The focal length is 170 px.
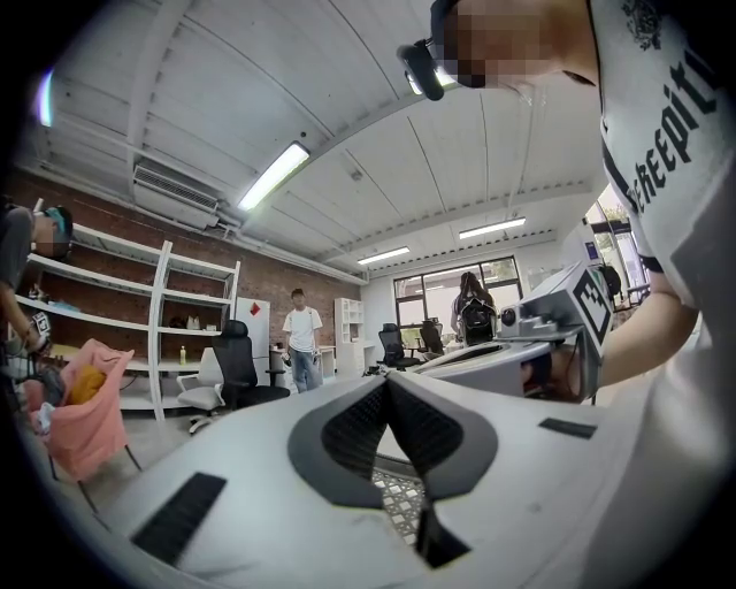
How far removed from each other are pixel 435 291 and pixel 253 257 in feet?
13.036

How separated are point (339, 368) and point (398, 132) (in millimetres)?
3879

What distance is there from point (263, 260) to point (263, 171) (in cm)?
184.1

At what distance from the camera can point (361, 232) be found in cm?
290.8

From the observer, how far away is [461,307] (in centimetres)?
139.1

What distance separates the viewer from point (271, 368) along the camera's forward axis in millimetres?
2272

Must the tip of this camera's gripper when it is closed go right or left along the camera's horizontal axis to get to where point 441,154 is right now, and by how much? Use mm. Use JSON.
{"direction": "right", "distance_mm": 649}

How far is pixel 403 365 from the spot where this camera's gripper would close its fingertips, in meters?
2.715

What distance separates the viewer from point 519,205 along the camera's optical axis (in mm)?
1899

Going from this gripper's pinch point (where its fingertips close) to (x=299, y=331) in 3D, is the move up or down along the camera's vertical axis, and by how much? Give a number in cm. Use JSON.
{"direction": "down", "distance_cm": 43.7}

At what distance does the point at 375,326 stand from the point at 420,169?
3664 mm

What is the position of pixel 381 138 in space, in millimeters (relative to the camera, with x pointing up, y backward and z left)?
(1398, -1273, -41)

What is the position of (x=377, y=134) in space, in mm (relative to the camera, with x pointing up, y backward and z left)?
(1408, -1226, -9)

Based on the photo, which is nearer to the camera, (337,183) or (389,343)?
(337,183)

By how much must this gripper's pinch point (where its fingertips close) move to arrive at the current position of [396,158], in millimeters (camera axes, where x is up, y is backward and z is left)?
(1418, -1392, -190)

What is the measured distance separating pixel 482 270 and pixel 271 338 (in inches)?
180.85

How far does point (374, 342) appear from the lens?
4234 millimetres

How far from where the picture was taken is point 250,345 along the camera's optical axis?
4.970 feet

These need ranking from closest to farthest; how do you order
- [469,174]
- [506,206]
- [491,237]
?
[469,174]
[506,206]
[491,237]

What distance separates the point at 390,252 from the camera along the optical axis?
3030 mm

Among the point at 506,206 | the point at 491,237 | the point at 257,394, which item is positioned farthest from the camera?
the point at 491,237

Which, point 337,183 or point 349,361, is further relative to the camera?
point 349,361

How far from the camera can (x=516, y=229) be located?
9.374 feet

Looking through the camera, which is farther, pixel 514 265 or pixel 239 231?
pixel 514 265

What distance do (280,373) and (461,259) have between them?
4.234 m

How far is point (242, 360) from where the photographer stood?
134.5 cm

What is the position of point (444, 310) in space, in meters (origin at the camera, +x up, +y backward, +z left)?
(-0.442, -4.084, -1.663)
